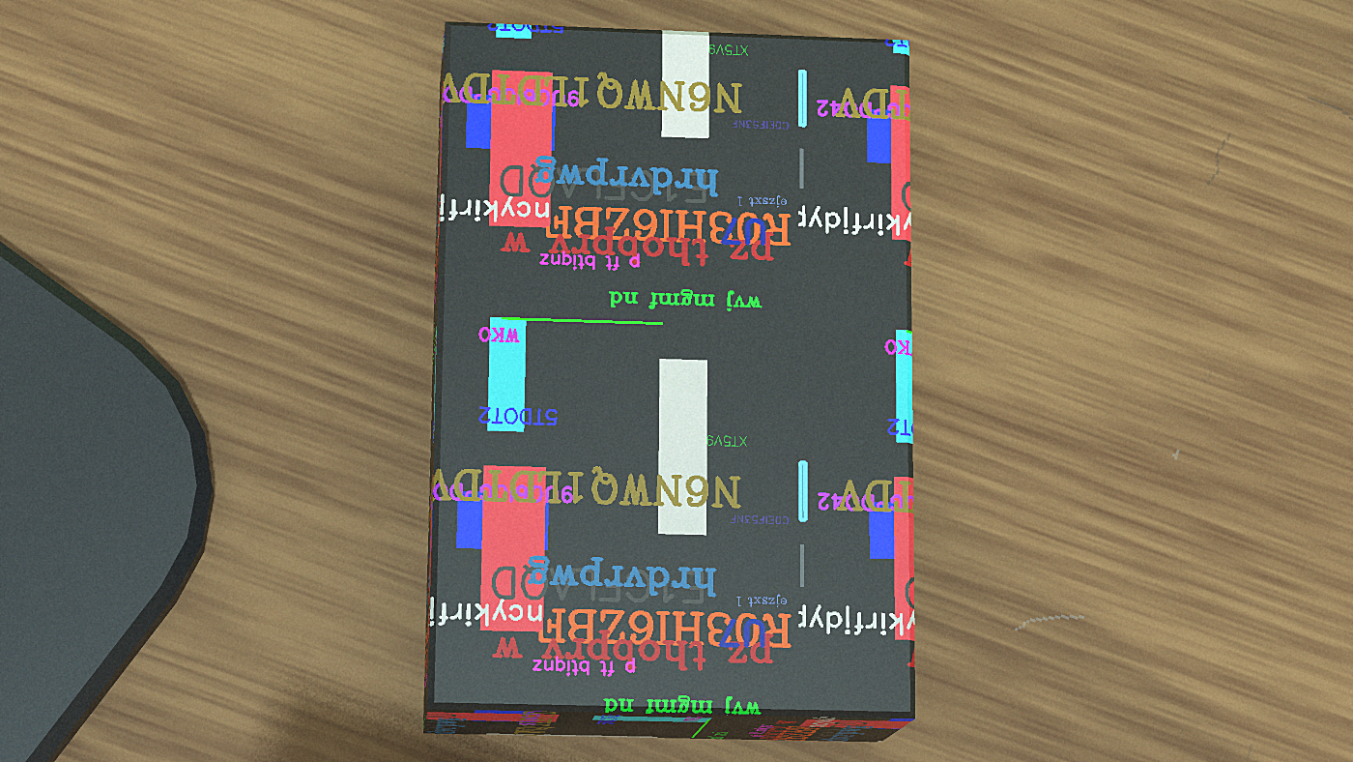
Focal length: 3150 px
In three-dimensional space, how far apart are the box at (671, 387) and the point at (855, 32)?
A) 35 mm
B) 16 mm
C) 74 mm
C)
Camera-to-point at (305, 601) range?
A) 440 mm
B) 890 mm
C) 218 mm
A)
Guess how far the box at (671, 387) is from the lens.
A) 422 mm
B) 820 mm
A)
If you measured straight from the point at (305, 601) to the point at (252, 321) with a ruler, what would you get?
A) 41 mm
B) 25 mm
A)
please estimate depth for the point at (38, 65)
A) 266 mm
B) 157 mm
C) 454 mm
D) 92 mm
C)
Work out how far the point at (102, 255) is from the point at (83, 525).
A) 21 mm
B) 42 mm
B)
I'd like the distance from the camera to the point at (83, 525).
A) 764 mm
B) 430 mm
B)
